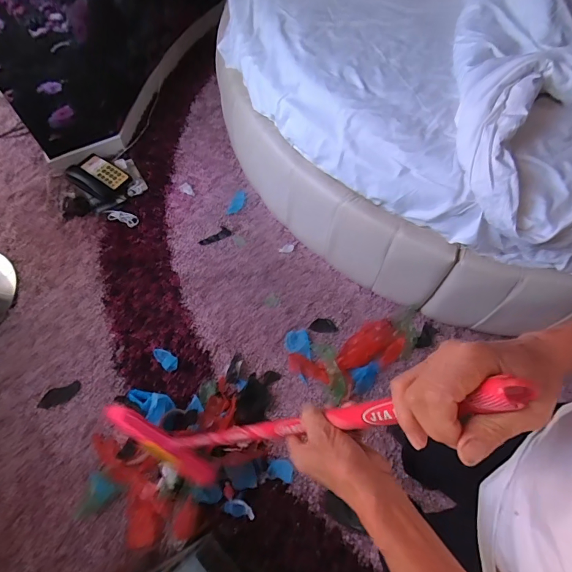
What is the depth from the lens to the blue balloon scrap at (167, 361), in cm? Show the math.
Edges: (153, 349), (177, 368)
Physical size parallel to the image plane ≈ 9.9 cm
Size in the image = sqrt((177 - 153)^2 + (368 - 349)^2) = 31 px
Focal length ≈ 380 px
Depth = focal length * physical size / size in the image = 380 * 9.9 / 31 = 121.4 cm
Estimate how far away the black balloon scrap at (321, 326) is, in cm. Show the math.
Edges: (308, 327), (338, 327)
Physical size parallel to the image plane ≈ 10.3 cm
Size in the image = 338 - 308 = 30 px
Depth = focal length * physical size / size in the image = 380 * 10.3 / 30 = 130.5 cm
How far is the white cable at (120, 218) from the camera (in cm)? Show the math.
Edges: (105, 212), (138, 223)
Physical size parallel to the image plane ≈ 13.6 cm
Size in the image = sqrt((138 - 105)^2 + (223 - 212)^2) = 35 px
Depth = focal length * physical size / size in the image = 380 * 13.6 / 35 = 147.7 cm
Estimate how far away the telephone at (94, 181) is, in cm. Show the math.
Edges: (70, 166), (118, 197)
Physical size parallel to the image plane ≈ 22.6 cm
Size in the image = sqrt((118 - 70)^2 + (197 - 166)^2) = 57 px
Depth = focal length * physical size / size in the image = 380 * 22.6 / 57 = 150.7 cm
